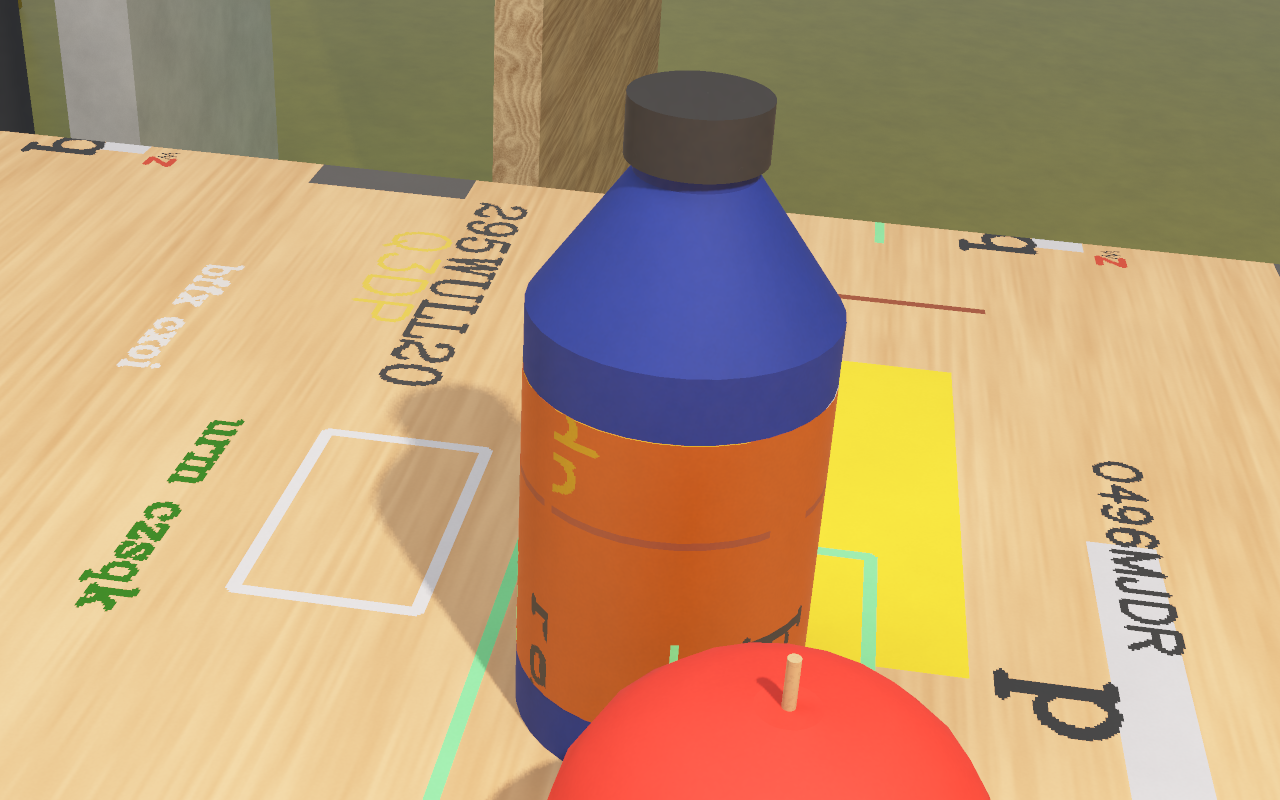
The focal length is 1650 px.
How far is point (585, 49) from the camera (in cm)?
142.0
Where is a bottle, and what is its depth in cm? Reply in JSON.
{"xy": [671, 411], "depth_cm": 32.3}
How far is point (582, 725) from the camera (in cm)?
36.7
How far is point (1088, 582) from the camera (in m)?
0.450
